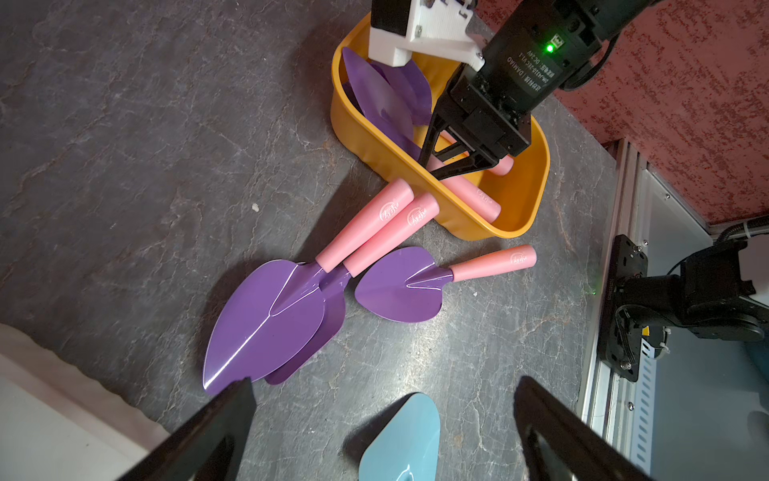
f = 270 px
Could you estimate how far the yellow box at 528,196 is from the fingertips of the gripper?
Roughly 28.0 centimeters.
